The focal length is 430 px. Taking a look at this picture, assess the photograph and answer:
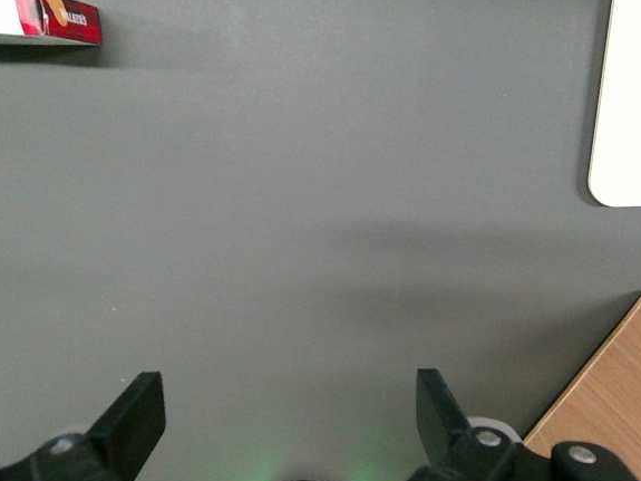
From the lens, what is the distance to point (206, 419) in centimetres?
63.3

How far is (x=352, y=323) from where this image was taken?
0.578m

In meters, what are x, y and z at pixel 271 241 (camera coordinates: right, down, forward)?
(-0.062, 0.001, 0.549)

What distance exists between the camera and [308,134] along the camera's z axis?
1.667ft

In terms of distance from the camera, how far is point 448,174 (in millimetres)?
516

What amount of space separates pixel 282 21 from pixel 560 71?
1.029 ft

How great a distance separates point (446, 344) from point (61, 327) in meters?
0.529

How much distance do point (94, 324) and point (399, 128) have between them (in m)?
0.482

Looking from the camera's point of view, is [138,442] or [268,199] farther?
[268,199]

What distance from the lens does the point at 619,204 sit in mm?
514

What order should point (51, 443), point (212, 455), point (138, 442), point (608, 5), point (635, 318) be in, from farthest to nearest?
1. point (212, 455)
2. point (635, 318)
3. point (608, 5)
4. point (138, 442)
5. point (51, 443)

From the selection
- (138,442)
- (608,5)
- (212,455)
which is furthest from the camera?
(212,455)

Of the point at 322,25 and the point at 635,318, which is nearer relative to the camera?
the point at 322,25

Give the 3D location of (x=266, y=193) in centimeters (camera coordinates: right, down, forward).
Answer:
(-6.6, -5.8, 53.1)

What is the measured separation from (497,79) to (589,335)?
35.3cm

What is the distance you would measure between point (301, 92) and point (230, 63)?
0.285ft

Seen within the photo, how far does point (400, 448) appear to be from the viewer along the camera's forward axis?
0.635 meters

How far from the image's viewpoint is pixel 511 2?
459mm

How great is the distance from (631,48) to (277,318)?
51.7 centimetres

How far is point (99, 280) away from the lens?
57.3 cm

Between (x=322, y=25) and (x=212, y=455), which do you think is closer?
(x=322, y=25)

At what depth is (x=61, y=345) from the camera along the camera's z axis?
0.606 m

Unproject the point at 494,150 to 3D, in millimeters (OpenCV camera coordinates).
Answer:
(204, -106, 505)
